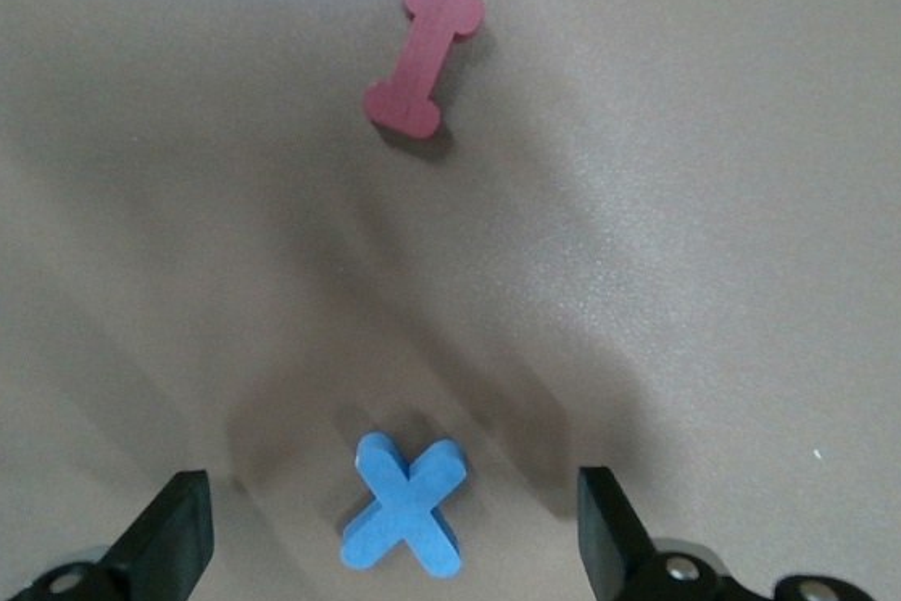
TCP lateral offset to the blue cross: right by 0.1 in
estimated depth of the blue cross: 5.6 in
